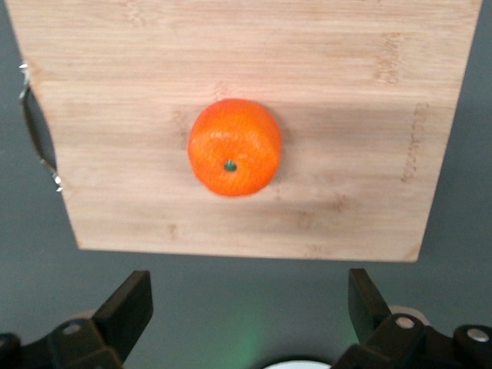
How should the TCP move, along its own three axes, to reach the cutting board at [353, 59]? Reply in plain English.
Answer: Go 0.069 m to the right, 0.130 m up and 0.092 m forward.
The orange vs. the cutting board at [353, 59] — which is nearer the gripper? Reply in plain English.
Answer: My pick is the orange.
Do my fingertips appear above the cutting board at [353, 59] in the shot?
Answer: No.
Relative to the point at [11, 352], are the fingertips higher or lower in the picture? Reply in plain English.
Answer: In the picture, the fingertips appear higher than the point at [11, 352].
